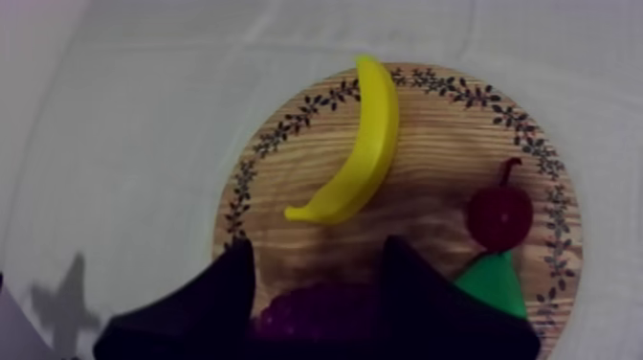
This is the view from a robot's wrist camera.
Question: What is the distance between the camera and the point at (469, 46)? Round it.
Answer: 31 centimetres

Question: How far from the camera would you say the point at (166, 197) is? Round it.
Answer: 38 centimetres

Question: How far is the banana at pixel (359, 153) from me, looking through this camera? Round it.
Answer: 28 centimetres

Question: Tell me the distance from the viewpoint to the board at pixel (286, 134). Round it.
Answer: 33 centimetres

